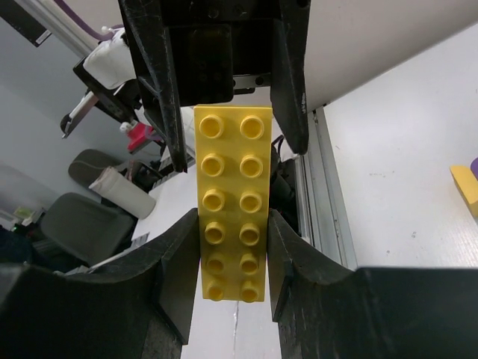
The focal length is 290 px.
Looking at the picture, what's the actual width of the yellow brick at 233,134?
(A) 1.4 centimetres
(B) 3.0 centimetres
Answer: B
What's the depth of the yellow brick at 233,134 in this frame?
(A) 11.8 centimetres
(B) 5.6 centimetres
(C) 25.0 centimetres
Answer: A
